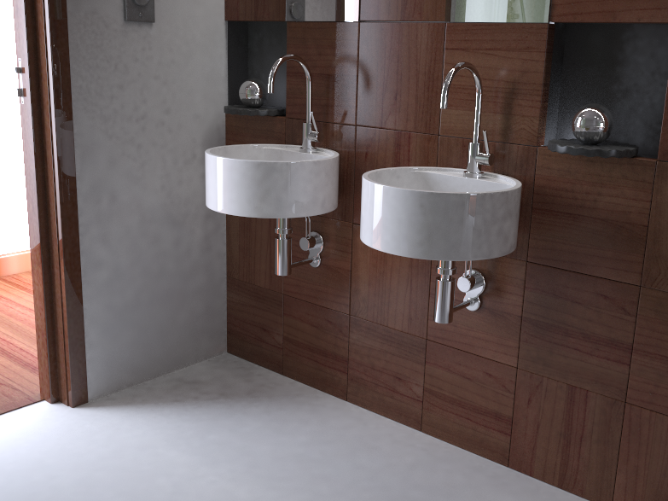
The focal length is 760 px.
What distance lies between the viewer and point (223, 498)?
6.78 ft

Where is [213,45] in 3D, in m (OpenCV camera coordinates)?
(-0.43, -0.73, 2.70)

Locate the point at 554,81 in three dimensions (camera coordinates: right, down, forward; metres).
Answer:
(0.59, -0.45, 2.00)

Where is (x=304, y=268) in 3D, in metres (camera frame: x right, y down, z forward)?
(-0.10, 0.06, 2.66)

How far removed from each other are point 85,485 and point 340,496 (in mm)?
700

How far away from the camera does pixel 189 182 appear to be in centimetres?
274

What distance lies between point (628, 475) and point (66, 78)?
1969 millimetres

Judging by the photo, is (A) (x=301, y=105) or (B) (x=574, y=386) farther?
(A) (x=301, y=105)

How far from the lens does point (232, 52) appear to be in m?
2.77

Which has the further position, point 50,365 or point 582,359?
point 50,365

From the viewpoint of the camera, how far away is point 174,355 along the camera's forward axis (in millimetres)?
2841

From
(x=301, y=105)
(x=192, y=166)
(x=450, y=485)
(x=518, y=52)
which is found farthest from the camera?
(x=192, y=166)

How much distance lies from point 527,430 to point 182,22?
68.2 inches

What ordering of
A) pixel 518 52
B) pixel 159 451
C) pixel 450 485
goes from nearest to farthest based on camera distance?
pixel 518 52 → pixel 450 485 → pixel 159 451

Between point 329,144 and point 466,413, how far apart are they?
0.96 meters

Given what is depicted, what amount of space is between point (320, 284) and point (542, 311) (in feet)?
2.74

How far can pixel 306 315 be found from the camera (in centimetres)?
270

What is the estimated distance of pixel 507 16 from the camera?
1.98 meters

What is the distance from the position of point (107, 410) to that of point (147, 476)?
46cm

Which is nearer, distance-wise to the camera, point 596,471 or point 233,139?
point 596,471

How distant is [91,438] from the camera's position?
2365 millimetres

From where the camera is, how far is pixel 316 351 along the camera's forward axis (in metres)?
2.70

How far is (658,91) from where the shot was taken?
1870 millimetres
